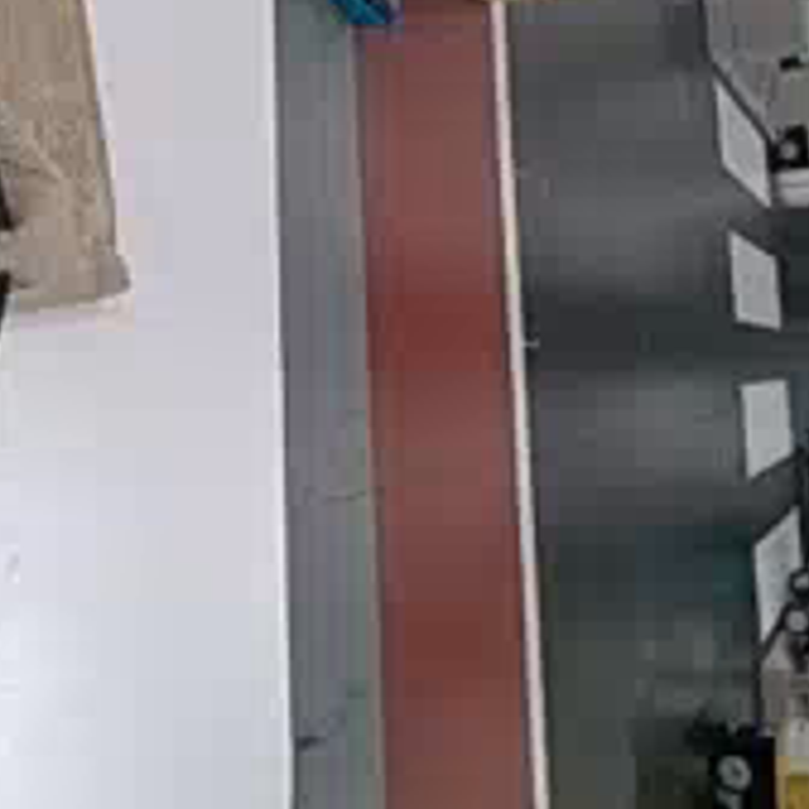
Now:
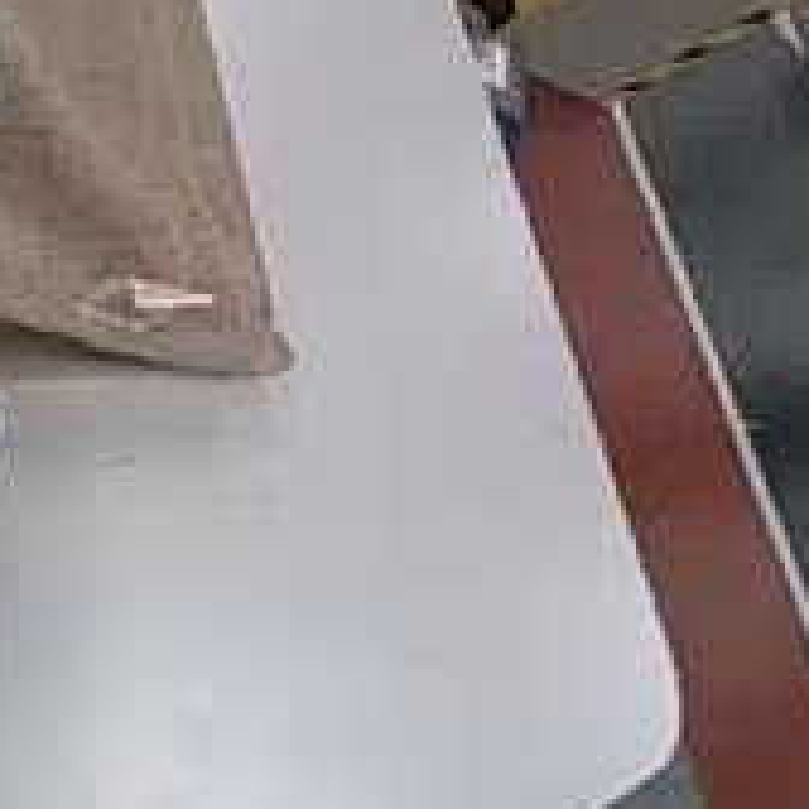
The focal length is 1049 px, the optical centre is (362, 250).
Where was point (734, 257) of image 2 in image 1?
[565, 177]
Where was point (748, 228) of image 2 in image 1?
[587, 151]
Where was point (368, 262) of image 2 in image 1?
[65, 395]
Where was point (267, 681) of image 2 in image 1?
out of view
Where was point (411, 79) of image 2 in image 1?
[189, 151]
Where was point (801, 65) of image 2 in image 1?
out of view
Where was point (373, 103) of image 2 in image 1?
[129, 189]
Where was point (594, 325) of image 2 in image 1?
[410, 221]
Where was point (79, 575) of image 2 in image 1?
out of view
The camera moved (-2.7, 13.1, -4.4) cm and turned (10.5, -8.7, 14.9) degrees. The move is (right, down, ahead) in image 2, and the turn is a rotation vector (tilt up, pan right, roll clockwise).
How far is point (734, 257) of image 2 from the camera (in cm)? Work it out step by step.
In image 1: (565, 177)
Lens distortion: small
With the camera's turn undone = (565, 177) rotated by (-10.5, 8.7, -14.9) degrees = (733, 296)
Shift in y = 296 − 257 = 39 px
Pixels from centre = 296 − 250 = 46 px
Depth = (focal length × move down − pixels from centre × move ahead) ÷ shift = (1049 × 13.1 − 46 × (-4.4)) ÷ 39 = (13741.9 − (-202.4)) ÷ 39 = 13944.3 ÷ 39 = 357.5 cm
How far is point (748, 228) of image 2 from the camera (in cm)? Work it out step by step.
In image 1: (587, 151)
Lens distortion: small
With the camera's turn undone = (587, 151) rotated by (-10.5, 8.7, -14.9) degrees = (748, 264)
Shift in y = 264 − 228 = 36 px
Pixels from centre = 264 − 250 = 14 px
Depth = (focal length × move down − pixels from centre × move ahead) ÷ shift = (1049 × 13.1 − 14 × (-4.4)) ÷ 36 = (13741.9 − (-61.6)) ÷ 36 = 13803.5 ÷ 36 = 383.4 cm
